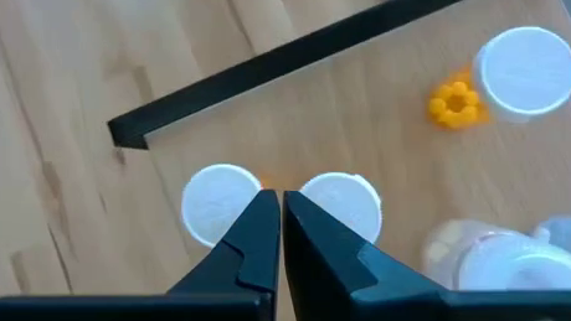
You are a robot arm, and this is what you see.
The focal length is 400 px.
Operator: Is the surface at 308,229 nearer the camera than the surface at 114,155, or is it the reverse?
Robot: The nearer one is the surface at 308,229.
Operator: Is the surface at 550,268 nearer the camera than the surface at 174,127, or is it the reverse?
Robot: The nearer one is the surface at 550,268.
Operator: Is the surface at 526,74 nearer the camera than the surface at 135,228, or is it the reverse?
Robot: The nearer one is the surface at 526,74.
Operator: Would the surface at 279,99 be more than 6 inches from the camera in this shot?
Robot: yes
